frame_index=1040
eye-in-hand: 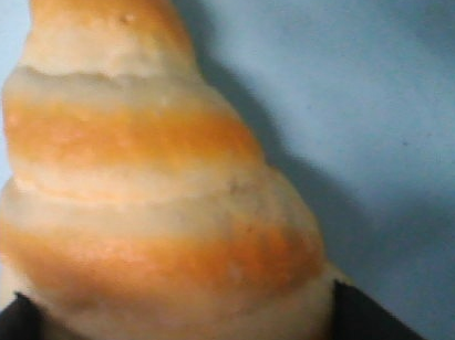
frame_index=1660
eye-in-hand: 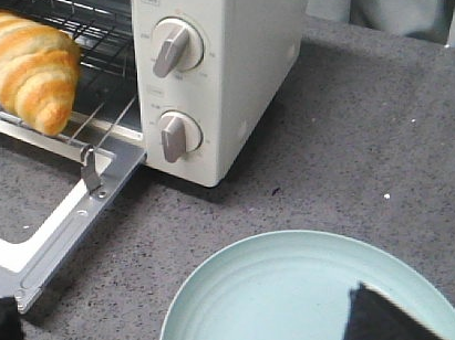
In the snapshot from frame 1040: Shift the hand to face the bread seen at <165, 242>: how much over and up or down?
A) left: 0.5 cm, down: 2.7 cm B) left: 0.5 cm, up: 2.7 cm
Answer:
B)
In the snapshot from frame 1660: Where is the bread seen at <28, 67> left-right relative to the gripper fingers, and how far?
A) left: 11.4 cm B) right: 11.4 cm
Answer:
A)
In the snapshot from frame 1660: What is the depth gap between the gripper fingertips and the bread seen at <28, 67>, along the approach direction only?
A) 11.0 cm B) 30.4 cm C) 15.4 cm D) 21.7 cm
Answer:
B)
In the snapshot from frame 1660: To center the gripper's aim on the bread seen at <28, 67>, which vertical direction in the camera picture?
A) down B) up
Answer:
B)
